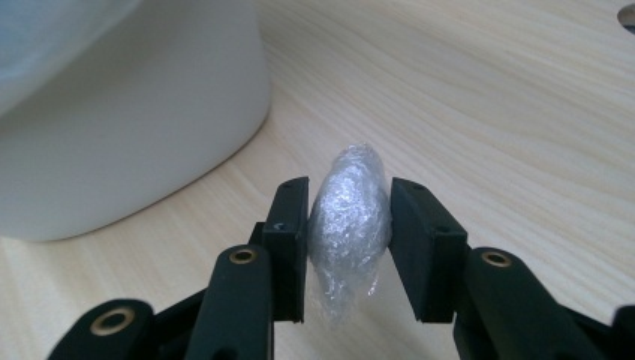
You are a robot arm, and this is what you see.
- point 453,164 rearward offset from point 183,65: 0.042 m
- more distant: the crumpled plastic wad at 349,225 or point 533,159: point 533,159
- lens-to-point 490,162 distance: 0.180 m
- direct distance point 453,164–the crumpled plastic wad at 349,225: 0.119 m
- point 45,242 depth (from camera): 0.178 m
- point 249,104 distance from point 490,162: 0.138 m
